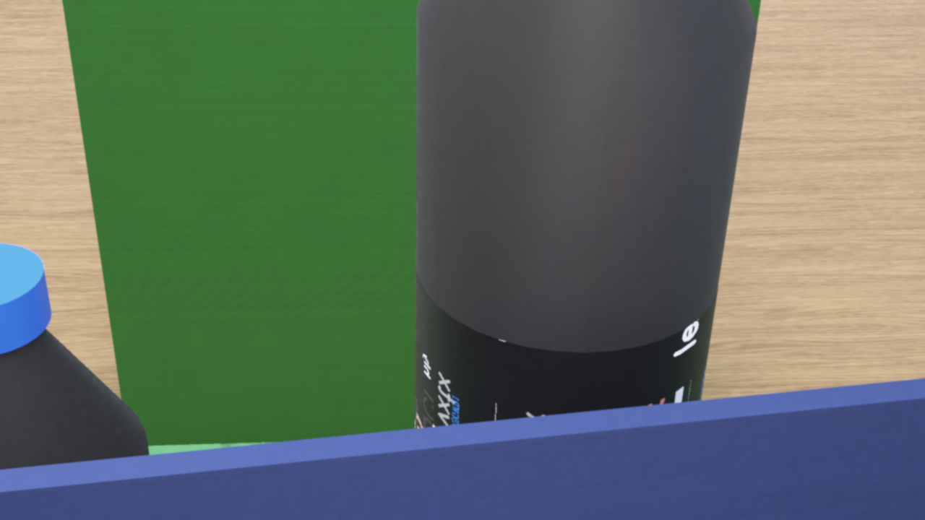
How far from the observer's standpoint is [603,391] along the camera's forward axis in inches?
13.57

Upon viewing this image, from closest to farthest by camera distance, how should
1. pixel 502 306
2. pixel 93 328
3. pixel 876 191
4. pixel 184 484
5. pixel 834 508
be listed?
pixel 184 484 → pixel 834 508 → pixel 502 306 → pixel 93 328 → pixel 876 191

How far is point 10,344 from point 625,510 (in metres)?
0.15

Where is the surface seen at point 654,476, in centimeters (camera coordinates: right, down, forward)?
(4.4, 5.0, 29.7)

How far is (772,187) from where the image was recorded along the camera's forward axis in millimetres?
2382

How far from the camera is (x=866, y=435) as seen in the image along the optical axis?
302 millimetres

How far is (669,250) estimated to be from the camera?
32.8 centimetres

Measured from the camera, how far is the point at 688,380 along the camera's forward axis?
36.2 centimetres

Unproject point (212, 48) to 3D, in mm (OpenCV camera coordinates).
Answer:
(-273, -232, 1404)

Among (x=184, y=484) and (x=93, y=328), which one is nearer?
(x=184, y=484)

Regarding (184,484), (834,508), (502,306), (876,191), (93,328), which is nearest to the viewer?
(184,484)

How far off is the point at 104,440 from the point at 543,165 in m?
0.13

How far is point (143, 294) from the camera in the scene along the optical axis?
156.4 cm

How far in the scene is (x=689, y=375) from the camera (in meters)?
0.36

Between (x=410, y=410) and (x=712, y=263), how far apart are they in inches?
53.72

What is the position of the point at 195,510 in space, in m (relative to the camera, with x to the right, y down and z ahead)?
(-0.058, 0.054, 0.277)

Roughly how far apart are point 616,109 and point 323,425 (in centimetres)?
143.1

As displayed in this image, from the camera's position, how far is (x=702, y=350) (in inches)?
14.31

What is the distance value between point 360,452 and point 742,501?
95 mm

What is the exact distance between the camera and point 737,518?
309 millimetres

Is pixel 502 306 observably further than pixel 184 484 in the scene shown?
Yes

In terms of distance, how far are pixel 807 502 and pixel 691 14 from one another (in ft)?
0.40
